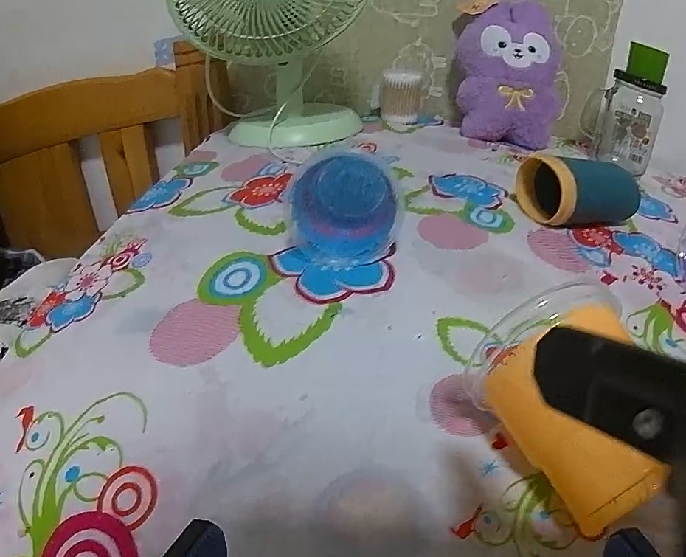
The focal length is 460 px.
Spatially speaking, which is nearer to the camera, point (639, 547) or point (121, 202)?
point (639, 547)

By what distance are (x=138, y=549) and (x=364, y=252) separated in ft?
0.736

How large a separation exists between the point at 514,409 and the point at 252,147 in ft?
1.548

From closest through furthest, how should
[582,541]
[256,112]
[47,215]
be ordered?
1. [582,541]
2. [256,112]
3. [47,215]

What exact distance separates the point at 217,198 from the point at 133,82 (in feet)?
1.277

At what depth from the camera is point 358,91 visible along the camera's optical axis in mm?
646

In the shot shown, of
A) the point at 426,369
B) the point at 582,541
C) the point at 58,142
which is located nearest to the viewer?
the point at 582,541

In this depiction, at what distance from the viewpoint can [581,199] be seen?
32.9cm

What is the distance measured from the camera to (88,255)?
0.340m

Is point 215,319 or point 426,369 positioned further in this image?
point 215,319

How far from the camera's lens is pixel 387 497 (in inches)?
6.33

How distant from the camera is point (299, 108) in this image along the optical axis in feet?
1.850

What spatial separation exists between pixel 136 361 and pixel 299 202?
0.481ft

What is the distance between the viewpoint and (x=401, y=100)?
23.81 inches

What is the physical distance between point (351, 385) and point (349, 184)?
15.4cm

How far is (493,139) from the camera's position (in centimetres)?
55.7

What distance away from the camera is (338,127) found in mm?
553

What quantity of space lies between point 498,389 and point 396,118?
1.765 feet

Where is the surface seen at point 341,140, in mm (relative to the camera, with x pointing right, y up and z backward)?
(-6, 173, -549)

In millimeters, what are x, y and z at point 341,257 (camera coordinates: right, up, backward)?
(-1, 14, -306)

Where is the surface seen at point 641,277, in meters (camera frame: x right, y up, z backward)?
(0.226, 0.013, -0.296)

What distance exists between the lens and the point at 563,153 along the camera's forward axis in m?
0.557

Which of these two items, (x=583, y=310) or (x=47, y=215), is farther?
(x=47, y=215)
